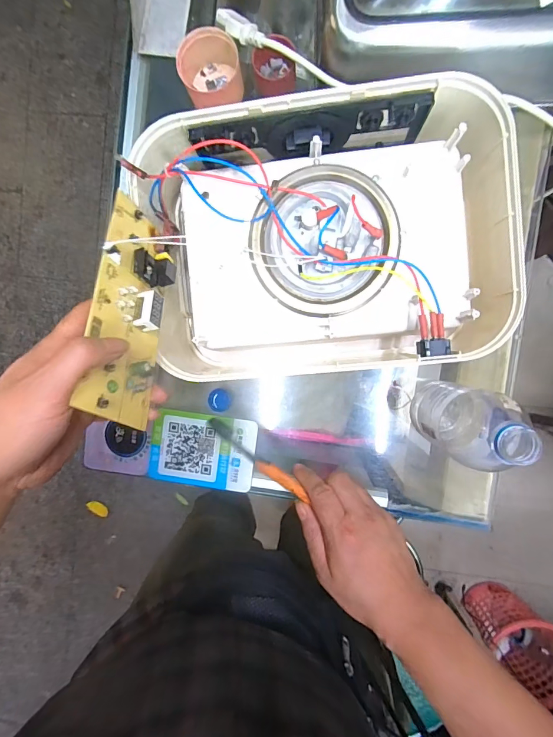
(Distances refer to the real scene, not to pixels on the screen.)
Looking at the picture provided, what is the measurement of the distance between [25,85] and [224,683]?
2.026m

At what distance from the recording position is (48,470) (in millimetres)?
271

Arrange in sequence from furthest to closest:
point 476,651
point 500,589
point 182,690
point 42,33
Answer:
point 42,33 > point 500,589 > point 476,651 > point 182,690

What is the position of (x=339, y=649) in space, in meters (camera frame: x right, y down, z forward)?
(0.070, 0.311, 0.421)

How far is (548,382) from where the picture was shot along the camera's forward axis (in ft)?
4.841

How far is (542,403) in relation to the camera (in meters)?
1.496

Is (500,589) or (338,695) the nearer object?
(338,695)

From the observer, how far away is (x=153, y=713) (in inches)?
10.56

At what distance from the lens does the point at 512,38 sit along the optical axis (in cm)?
36.1

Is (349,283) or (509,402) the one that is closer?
(509,402)

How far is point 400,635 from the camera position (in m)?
0.328

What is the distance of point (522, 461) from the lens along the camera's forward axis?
0.277 m

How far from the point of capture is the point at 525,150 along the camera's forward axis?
0.436 metres

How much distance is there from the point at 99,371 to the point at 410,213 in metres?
0.309

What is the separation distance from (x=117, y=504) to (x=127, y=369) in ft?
4.853

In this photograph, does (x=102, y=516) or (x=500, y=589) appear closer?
(x=500, y=589)

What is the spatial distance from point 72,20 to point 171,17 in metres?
1.553

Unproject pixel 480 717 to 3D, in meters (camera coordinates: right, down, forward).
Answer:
(0.160, 0.273, 0.297)

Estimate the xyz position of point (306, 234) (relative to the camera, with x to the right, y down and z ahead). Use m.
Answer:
(0.028, -0.124, 0.353)

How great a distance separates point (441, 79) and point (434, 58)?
93mm

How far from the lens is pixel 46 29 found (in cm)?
149.5

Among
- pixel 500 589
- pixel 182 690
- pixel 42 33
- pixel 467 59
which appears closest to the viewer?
pixel 182 690

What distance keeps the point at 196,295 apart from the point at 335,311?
141 millimetres
